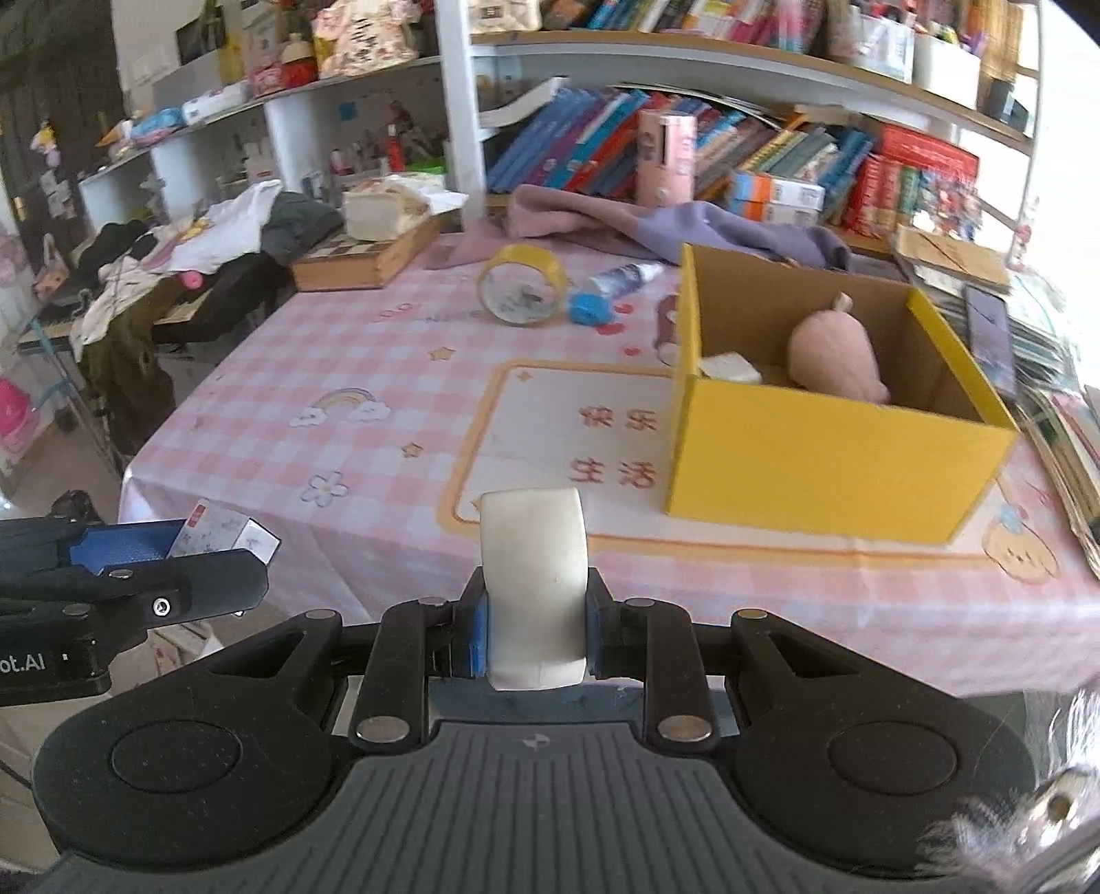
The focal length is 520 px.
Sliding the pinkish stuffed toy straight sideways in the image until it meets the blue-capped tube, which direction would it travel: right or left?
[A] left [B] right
A
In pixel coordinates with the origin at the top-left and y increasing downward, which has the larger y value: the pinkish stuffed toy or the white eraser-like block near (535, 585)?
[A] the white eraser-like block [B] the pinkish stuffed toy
A
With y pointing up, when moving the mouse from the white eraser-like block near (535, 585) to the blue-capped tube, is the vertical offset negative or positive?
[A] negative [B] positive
B
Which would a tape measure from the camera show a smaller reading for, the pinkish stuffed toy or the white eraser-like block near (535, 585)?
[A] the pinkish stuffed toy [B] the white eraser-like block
B
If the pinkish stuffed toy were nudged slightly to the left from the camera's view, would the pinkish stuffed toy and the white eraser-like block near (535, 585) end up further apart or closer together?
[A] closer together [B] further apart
A
